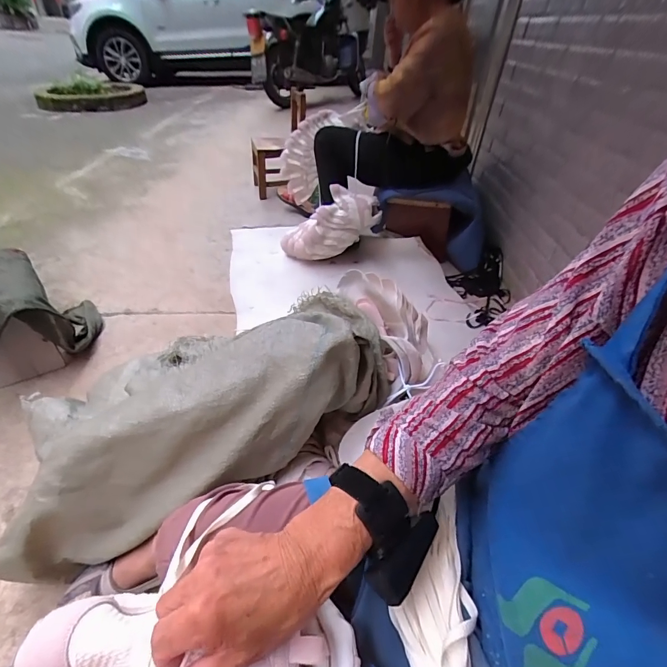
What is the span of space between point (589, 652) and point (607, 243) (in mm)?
229

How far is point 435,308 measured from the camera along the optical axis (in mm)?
1358

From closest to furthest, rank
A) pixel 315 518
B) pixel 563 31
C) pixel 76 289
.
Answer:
pixel 315 518
pixel 563 31
pixel 76 289

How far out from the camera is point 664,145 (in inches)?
35.56

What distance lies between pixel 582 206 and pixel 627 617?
110.6 centimetres

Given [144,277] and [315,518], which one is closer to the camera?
[315,518]

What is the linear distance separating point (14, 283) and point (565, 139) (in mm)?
1520

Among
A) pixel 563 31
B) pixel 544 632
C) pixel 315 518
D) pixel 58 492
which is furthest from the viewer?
pixel 563 31

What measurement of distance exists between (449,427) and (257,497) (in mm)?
202

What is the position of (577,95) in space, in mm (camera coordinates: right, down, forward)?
(653, -637, 1033)

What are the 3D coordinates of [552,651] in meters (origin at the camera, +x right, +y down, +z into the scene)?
(0.122, 0.177, 0.215)

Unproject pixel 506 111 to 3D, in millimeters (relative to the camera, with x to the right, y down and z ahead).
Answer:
(712, -911, 1587)

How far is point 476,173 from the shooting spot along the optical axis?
5.893 feet

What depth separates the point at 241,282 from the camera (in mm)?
1526

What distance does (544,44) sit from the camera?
1.219m

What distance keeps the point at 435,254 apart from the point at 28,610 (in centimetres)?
151.9

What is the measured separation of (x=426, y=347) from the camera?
94.8 centimetres

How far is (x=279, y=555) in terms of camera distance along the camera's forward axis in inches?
10.63

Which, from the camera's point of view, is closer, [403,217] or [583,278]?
[583,278]

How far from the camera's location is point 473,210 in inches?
57.69

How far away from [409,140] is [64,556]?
1478mm

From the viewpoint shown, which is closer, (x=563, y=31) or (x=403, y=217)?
(x=563, y=31)

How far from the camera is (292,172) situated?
175.7cm
